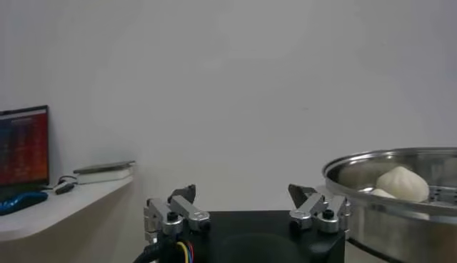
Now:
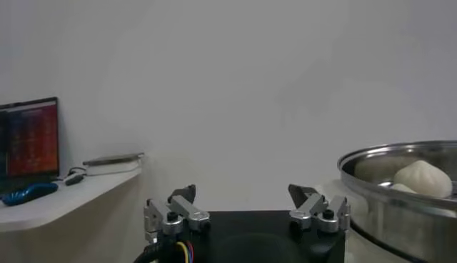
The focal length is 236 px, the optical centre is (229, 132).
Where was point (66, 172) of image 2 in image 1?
[56, 181]
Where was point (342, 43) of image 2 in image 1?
[328, 54]
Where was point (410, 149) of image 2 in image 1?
[389, 156]
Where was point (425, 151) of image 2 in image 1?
[402, 157]
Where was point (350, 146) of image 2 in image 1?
[337, 152]
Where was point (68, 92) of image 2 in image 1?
[60, 100]
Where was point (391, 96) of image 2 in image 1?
[375, 105]
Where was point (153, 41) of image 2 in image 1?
[146, 50]
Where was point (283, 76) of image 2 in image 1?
[272, 86]
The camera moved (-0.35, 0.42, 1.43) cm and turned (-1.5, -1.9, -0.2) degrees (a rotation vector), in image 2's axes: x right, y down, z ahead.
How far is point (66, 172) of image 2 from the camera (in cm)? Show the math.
Same point in image 1: (56, 181)
Lens distortion: small
With the camera's turn undone = (56, 181) rotated by (1.5, 1.9, 0.2) degrees = (68, 173)
Disparity in x = 68 - 66 = 2 px, too small to triangulate
Depth ≈ 74.7 cm
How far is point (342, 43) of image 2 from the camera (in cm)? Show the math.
Same point in image 1: (328, 54)
Lens distortion: small
With the camera's turn undone = (328, 54) rotated by (1.5, 1.9, 0.2) degrees = (339, 46)
Disparity in x = 339 - 342 = -3 px, too small to triangulate
Depth ≈ 60.4 cm
